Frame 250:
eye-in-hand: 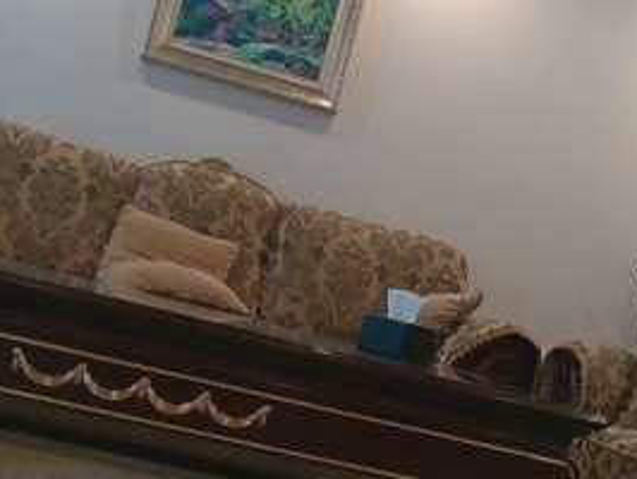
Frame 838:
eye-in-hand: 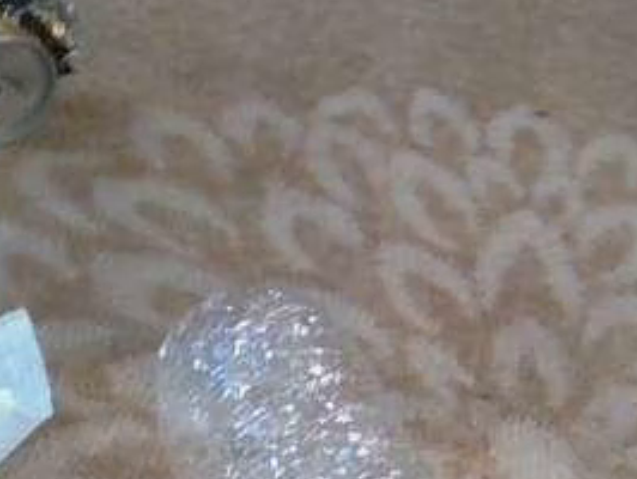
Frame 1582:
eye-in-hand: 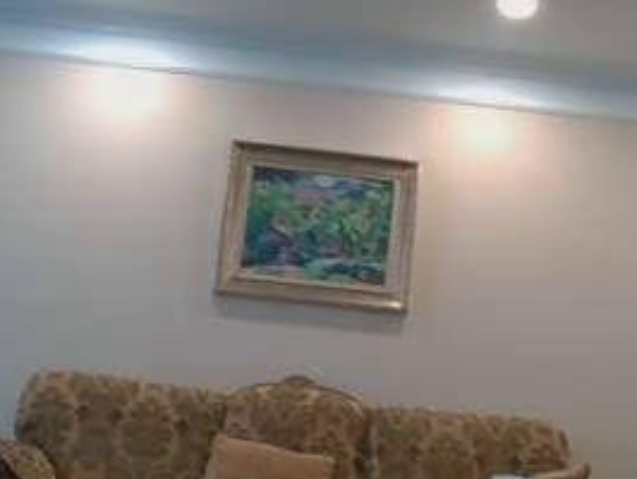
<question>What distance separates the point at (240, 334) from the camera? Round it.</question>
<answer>Depth: 385 cm.</answer>
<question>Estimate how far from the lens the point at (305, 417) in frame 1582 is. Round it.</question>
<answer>Maybe 348 cm.</answer>
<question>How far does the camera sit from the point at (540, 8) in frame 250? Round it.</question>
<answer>Close to 409 cm.</answer>
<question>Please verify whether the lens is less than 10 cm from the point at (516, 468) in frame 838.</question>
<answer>No.</answer>
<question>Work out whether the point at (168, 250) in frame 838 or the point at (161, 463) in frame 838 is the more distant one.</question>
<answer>The point at (168, 250) in frame 838 lies farther out.</answer>
